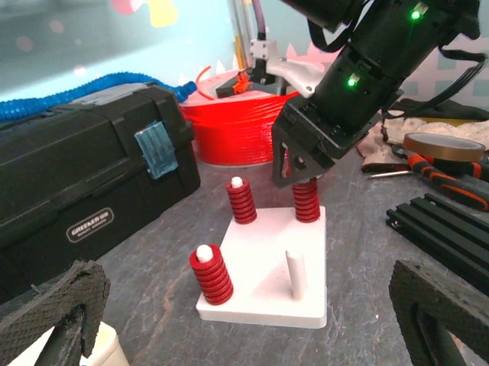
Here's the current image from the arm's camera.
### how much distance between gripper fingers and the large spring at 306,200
Approximately 0.262 meters.

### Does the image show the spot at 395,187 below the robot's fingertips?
No.

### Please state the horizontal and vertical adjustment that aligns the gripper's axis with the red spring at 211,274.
Left: 0.036 meters, down: 0.114 meters.

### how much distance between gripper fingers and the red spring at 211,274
Approximately 0.180 meters.

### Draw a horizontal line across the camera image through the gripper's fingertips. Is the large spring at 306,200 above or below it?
Above.

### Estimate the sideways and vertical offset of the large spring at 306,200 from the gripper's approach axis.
Right: 0.064 meters, down: 0.093 meters.

